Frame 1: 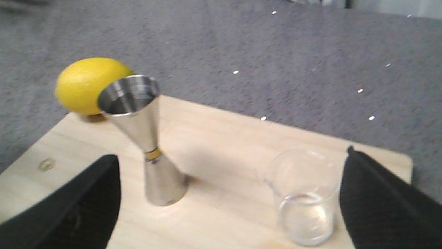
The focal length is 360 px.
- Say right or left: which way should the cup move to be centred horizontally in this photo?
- left
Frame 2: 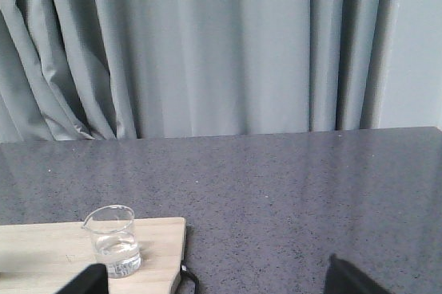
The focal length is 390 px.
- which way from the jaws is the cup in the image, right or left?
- left
